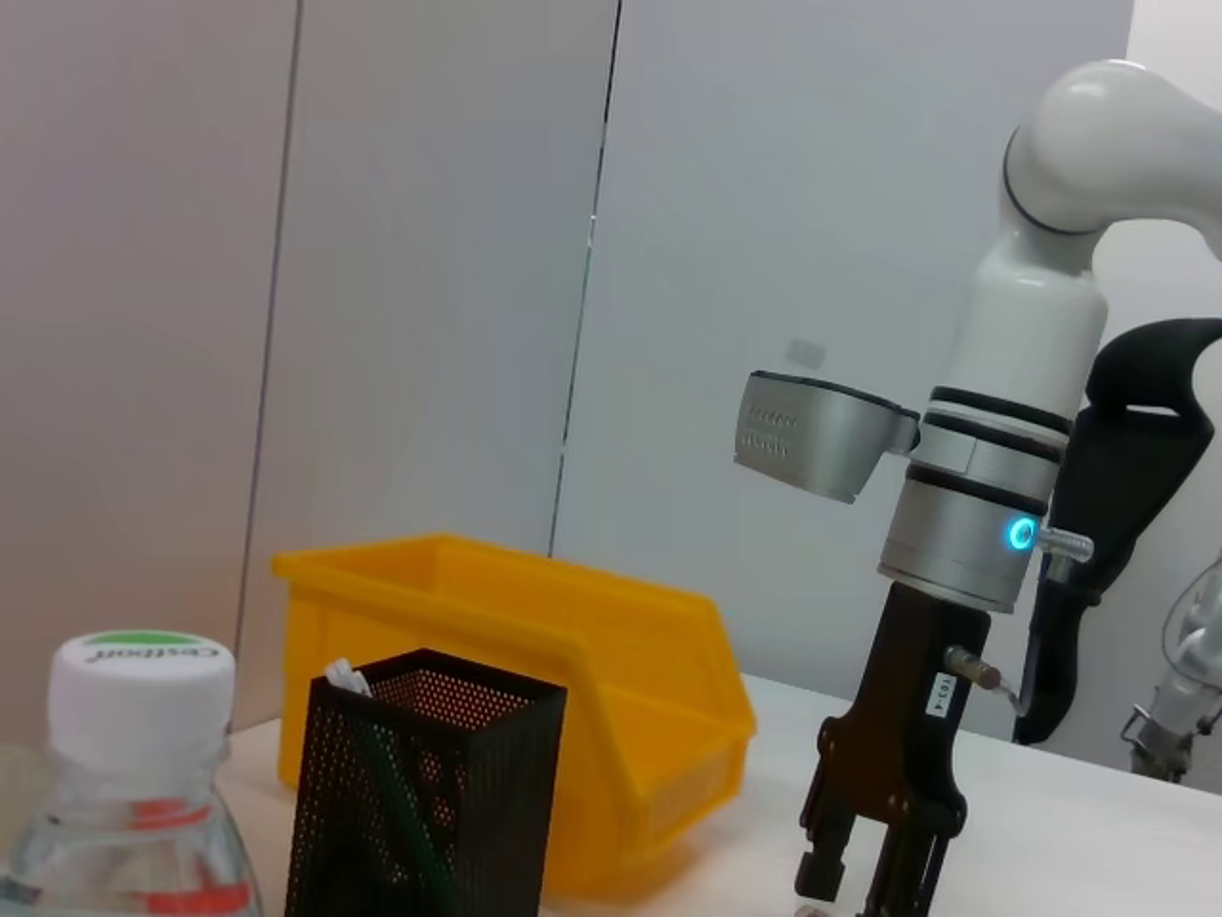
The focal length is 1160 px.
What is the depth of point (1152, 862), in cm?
65.7
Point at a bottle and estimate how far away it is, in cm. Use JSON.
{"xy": [134, 835], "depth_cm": 21.3}
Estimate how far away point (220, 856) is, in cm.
22.9
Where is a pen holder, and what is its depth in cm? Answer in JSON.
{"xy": [426, 784], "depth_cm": 40.8}
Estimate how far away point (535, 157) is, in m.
0.879
